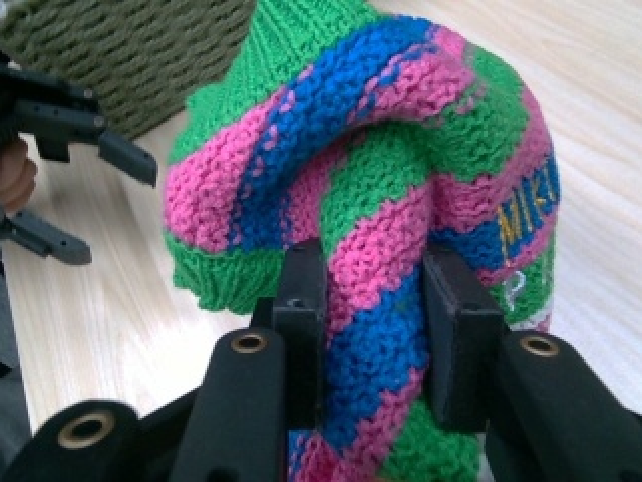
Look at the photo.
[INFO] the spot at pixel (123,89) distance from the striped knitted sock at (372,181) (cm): 31
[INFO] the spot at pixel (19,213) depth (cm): 23
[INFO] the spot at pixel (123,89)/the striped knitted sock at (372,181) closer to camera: striped knitted sock at (372,181)
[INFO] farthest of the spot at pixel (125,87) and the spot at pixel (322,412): spot at pixel (125,87)
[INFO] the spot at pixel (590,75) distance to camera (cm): 28
